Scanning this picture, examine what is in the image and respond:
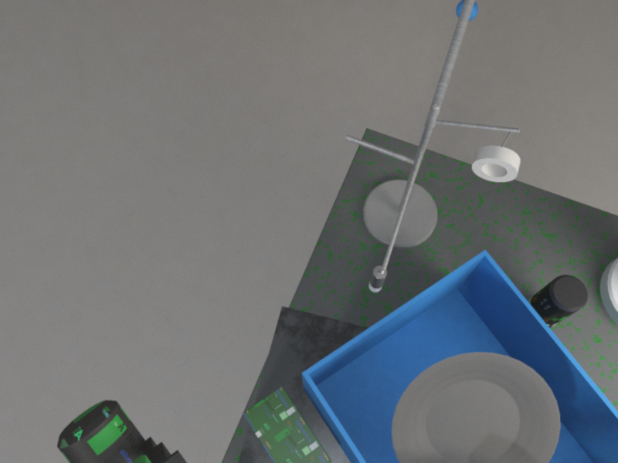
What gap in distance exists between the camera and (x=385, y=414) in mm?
919

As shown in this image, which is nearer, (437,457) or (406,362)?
(437,457)

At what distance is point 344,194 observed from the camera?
3.463 feet

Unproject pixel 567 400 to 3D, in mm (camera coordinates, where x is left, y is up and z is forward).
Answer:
(-360, -236, 854)

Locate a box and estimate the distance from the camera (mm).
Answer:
(284,430), 845 mm

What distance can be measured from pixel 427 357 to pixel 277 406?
0.822ft

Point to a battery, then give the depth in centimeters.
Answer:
(377, 279), 80.3 centimeters

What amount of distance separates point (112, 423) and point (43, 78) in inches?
66.01

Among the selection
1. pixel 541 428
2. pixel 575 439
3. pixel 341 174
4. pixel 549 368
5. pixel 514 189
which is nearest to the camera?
pixel 541 428

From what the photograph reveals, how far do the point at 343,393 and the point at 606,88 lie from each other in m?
1.55

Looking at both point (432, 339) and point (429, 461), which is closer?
point (429, 461)

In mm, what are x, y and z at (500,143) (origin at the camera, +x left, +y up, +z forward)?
(-594, 272, 1904)

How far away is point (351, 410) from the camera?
0.92 meters

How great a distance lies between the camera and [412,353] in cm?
95.2

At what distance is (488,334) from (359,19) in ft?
4.69

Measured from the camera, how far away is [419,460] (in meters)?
0.78

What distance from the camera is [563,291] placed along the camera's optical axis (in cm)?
85.2

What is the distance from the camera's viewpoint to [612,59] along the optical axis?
2.02 metres

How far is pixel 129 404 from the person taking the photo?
162.3 centimetres
